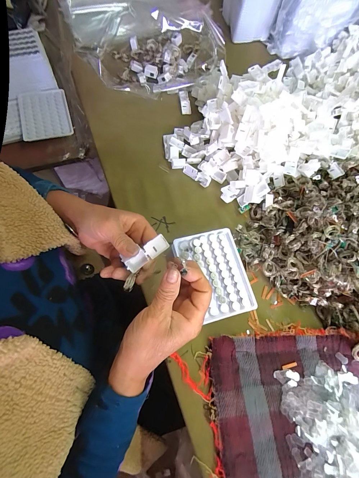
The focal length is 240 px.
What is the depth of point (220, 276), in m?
0.356
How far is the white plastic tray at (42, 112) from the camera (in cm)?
49.8
